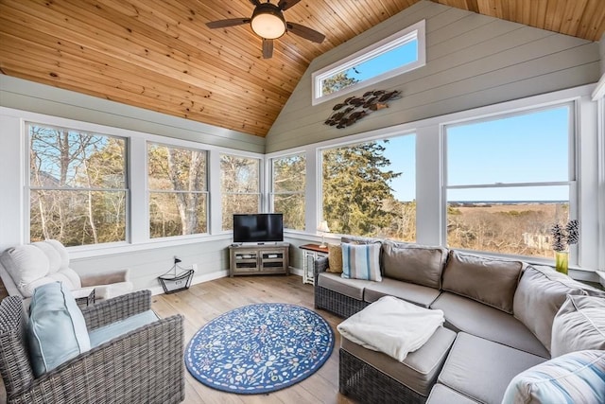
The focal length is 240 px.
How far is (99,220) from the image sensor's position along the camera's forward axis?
3.35m

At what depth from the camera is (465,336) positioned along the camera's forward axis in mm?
1699

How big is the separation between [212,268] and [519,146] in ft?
15.8

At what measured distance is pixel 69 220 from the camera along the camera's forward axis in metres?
3.12

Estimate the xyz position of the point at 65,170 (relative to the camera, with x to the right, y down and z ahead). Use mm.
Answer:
(-3090, -407, 3094)

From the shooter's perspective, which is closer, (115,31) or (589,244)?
(589,244)

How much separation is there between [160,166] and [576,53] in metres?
5.23

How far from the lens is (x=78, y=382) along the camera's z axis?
120cm

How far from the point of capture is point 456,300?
7.39 feet

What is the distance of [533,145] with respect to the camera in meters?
2.46

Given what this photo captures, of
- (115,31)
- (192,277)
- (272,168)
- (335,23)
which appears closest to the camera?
(115,31)

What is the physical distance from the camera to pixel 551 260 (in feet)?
7.71

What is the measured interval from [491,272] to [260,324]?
2431 mm

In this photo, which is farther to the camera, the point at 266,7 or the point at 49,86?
the point at 49,86

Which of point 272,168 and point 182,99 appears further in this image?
point 272,168

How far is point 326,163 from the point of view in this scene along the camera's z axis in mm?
4301

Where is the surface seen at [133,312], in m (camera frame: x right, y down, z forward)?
(-1.46, 0.95, 2.04)

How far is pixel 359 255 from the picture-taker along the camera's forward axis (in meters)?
2.89

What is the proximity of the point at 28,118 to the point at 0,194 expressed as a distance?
0.91m

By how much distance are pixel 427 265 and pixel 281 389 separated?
6.13 ft

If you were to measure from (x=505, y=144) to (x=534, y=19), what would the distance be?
1.15 m

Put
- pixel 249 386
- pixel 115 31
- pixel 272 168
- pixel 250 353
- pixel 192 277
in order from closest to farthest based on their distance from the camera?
pixel 249 386
pixel 250 353
pixel 115 31
pixel 192 277
pixel 272 168

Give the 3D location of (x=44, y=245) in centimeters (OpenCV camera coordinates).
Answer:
(-271, 46, 250)
